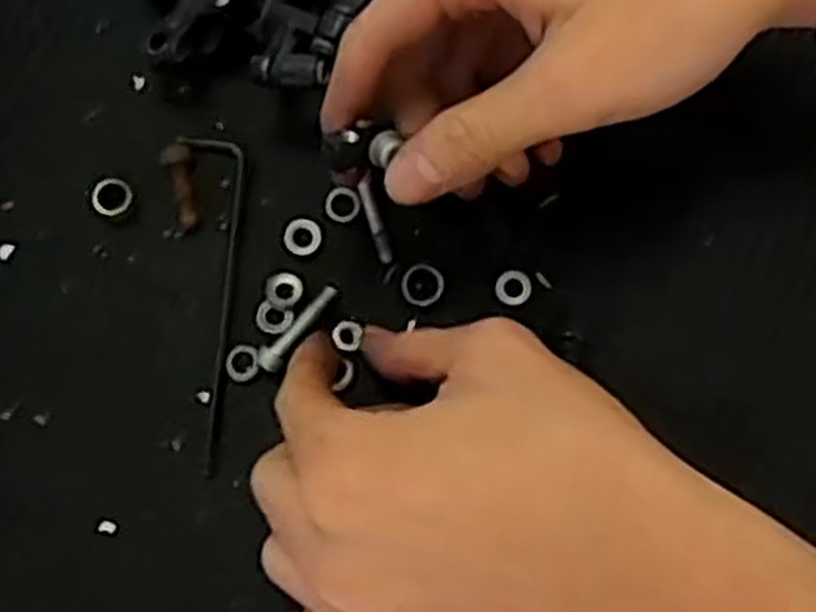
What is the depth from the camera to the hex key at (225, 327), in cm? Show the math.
Opposite edges: (193, 137), (212, 474)
Actual span across the line of sight ~ 11.1 cm
Apparent span = sqrt((212 - 193)**2 + (474 - 137)**2) = 338 px
Focal length ~ 1010 px
Depth = focal length * actual span / apparent span = 1010 * 11.1 / 338 = 33.2 cm
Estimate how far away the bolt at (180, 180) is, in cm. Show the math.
Opposite edges: (171, 142), (196, 227)
Actual span across the line of sight ~ 2.9 cm
Apparent span = sqrt((196 - 171)**2 + (227 - 142)**2) = 89 px
Depth = focal length * actual span / apparent span = 1010 * 2.9 / 89 = 32.9 cm
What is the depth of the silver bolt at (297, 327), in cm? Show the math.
Opposite edges: (332, 286), (262, 371)
Actual span across the line of sight ~ 3.6 cm
Apparent span = sqrt((332 - 262)**2 + (371 - 286)**2) = 110 px
Depth = focal length * actual span / apparent span = 1010 * 3.6 / 110 = 33.1 cm
